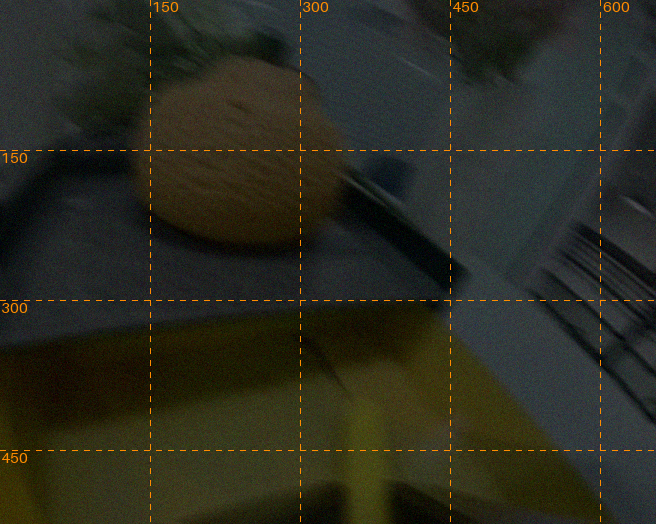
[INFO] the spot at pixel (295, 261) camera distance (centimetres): 13.4
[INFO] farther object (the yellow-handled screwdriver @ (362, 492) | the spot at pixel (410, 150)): spot at pixel (410, 150)
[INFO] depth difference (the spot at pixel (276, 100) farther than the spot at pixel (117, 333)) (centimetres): 3.6
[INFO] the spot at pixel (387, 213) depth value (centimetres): 19.2
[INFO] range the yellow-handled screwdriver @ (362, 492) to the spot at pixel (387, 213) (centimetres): 16.2
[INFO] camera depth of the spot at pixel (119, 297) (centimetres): 8.5
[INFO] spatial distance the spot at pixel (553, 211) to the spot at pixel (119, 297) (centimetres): 203.5
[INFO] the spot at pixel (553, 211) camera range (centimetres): 149.8
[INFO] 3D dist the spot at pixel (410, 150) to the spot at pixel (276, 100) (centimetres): 111.5
